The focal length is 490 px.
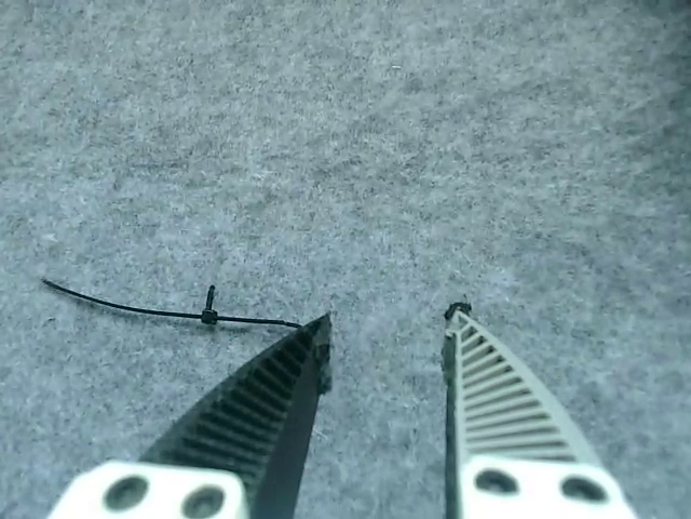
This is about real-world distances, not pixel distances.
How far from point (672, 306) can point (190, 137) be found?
0.587 ft

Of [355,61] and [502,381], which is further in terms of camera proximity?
[355,61]

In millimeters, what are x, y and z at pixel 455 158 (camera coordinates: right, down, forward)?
(39, -35, 171)

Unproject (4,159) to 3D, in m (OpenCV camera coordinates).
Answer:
(-0.148, -0.043, 0.212)

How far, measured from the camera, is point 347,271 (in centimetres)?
16.9

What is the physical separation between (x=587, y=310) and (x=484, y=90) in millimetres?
84

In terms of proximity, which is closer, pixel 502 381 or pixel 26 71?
pixel 502 381

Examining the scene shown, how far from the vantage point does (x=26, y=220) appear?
20.2cm

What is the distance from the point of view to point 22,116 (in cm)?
21.6

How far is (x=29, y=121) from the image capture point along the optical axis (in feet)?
0.70

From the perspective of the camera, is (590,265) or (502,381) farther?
(590,265)

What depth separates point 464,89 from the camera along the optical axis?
0.580ft

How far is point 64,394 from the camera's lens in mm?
179

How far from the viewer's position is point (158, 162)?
19.6cm

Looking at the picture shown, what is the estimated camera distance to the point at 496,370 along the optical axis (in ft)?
0.34

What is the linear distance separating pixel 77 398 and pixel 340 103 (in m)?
0.15

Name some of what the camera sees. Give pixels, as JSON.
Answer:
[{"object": "thin black cable tie", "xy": [162, 311]}]

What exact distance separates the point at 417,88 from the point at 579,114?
57 millimetres
